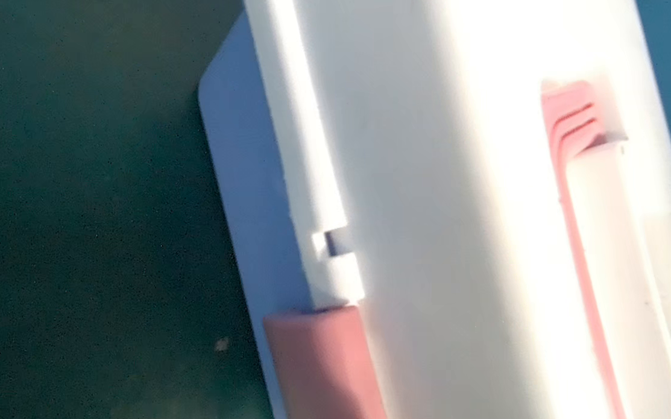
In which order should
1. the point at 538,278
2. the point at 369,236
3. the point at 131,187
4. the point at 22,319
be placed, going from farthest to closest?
the point at 131,187, the point at 22,319, the point at 369,236, the point at 538,278

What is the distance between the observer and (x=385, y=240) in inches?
3.73

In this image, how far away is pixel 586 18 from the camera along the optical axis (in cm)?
12.3

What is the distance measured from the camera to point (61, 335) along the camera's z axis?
13.2 cm

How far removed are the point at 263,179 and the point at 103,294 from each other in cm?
6.6

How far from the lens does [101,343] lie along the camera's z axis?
13.8 centimetres

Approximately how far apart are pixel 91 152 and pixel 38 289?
0.045 metres

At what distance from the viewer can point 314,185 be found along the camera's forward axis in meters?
0.104

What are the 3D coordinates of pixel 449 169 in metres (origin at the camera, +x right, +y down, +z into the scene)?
(0.023, -0.007, 0.081)

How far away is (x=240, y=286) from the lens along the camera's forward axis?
0.169 meters

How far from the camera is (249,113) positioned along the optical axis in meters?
0.136

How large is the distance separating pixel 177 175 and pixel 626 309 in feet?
0.523

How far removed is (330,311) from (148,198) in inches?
3.55

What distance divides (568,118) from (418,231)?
58mm

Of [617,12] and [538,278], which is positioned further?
[617,12]

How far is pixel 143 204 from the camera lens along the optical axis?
6.01 inches

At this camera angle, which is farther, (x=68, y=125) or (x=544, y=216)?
(x=68, y=125)

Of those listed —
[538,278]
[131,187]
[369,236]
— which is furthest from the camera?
[131,187]

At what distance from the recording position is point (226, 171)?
15.8 cm

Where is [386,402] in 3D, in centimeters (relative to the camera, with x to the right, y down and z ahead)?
(1.3, 4.6, 10.2)

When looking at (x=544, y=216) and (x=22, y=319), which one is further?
(x=22, y=319)

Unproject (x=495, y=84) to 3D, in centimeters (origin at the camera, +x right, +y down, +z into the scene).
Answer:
(3.2, -2.3, 7.9)

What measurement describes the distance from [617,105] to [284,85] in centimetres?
10.9
